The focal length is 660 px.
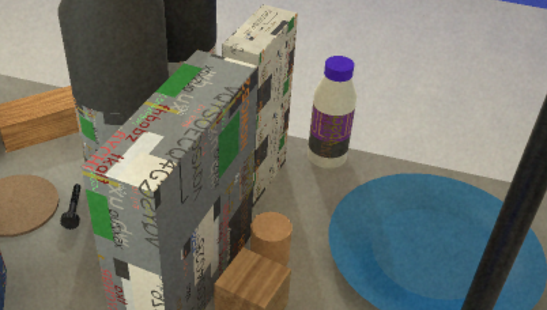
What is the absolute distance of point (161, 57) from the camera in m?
0.562

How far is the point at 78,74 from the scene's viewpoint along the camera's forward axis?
548 mm

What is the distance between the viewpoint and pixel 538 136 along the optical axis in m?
0.374

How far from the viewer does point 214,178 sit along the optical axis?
0.522 m

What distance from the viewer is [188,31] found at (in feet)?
2.010

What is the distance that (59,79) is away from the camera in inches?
95.14

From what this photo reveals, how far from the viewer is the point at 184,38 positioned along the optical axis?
615 millimetres

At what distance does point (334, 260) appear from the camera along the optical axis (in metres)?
0.654
